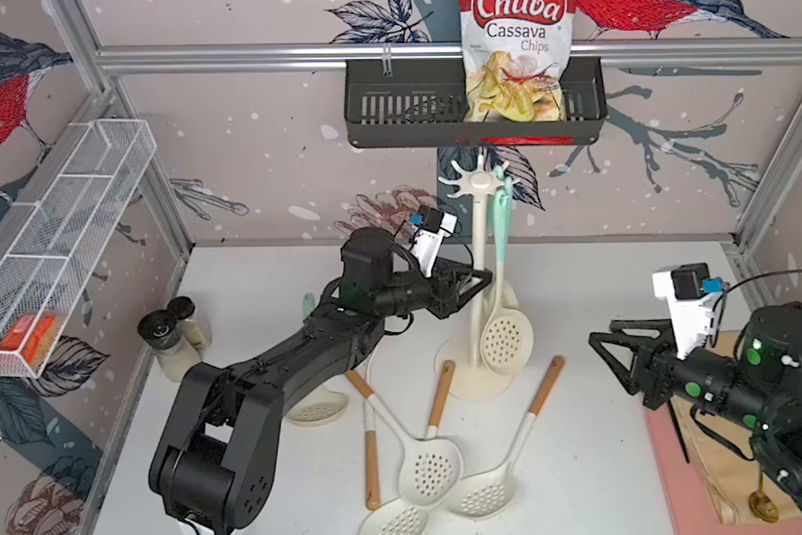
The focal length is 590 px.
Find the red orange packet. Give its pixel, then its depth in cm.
(33, 336), 66.8 cm
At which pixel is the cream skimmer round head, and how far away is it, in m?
(399, 526), 0.848 m
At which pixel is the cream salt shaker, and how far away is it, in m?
(196, 335), 1.027 m
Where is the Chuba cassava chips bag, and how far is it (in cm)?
(518, 14), 83.0 cm
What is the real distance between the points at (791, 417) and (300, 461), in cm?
68.4
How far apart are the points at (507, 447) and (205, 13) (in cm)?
82.8
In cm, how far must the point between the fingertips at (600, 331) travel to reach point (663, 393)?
10.5
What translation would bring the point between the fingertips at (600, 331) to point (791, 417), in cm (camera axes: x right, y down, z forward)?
12.2, 6.4, -16.7
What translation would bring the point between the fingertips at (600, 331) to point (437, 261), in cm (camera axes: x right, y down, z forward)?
-18.9, -8.7, 11.0
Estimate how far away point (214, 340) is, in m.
1.08
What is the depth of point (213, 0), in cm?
90.2
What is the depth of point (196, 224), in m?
1.24
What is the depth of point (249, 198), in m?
1.20
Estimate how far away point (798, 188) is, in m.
1.12
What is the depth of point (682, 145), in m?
1.15
